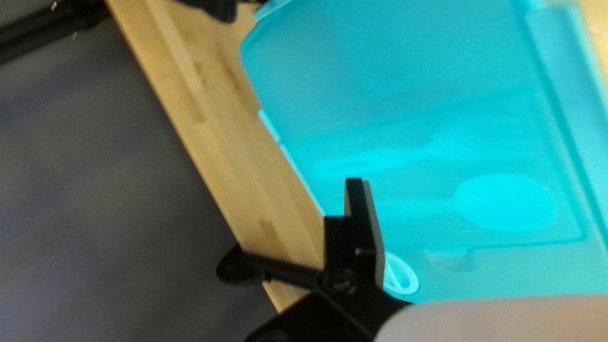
> What's the camera depth reading for the spot at (499, 207)? I need it in centimeters.
24.7 centimeters
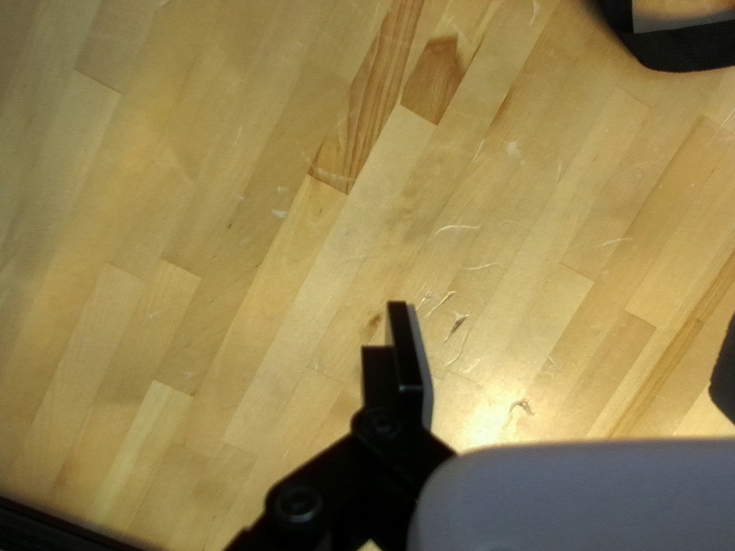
> What's the camera depth reading for the spot at (562, 50)? I need it in centimeters.
32.8 centimeters
